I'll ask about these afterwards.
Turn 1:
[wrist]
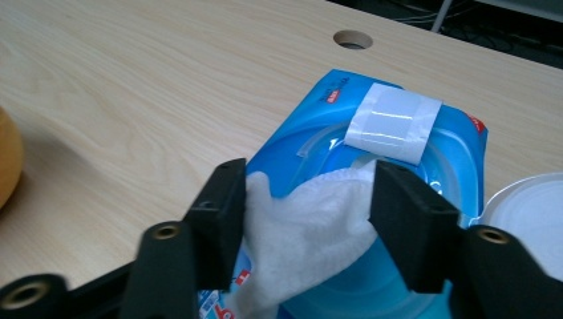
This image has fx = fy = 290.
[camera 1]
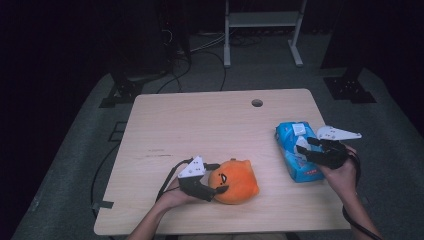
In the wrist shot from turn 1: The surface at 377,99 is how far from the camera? approximately 15.6 cm
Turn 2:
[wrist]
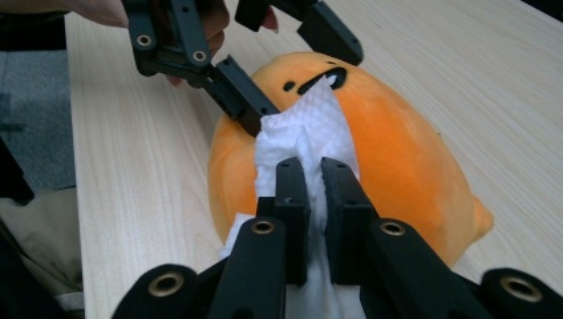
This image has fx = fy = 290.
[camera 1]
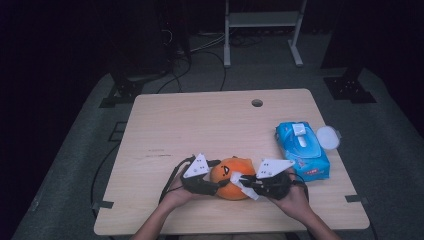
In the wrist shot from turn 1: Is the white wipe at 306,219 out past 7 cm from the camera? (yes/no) yes
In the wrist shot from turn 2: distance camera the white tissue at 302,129 approximately 10.5 cm
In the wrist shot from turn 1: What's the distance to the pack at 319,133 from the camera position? approximately 15.7 cm
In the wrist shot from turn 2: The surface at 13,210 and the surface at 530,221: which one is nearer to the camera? the surface at 530,221
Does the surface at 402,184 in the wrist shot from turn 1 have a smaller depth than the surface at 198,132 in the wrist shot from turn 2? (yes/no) yes
